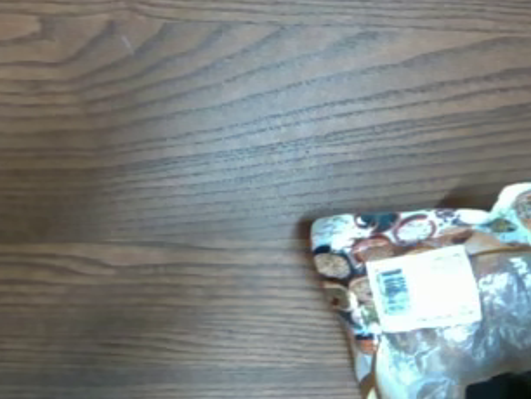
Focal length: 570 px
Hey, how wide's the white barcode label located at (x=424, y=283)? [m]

roughly 0.052 m

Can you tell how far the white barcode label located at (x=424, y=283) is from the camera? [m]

roughly 0.294 m

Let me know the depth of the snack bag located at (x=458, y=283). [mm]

roughly 292 mm

